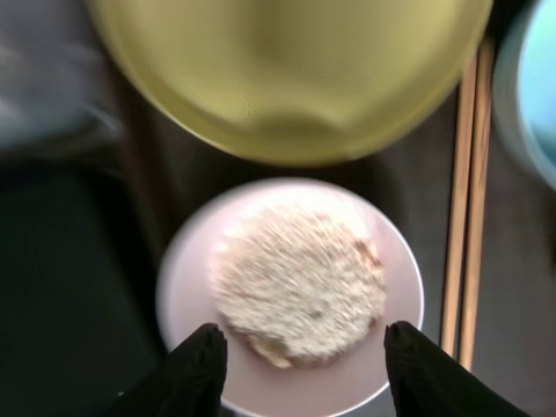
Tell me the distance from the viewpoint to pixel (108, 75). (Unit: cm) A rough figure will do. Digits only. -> 20
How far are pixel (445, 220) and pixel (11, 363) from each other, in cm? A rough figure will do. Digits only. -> 28
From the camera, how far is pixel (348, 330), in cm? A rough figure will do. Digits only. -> 21
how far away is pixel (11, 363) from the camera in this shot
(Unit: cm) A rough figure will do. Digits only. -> 24
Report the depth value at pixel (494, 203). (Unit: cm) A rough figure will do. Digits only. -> 21
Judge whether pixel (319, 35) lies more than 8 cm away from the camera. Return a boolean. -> true
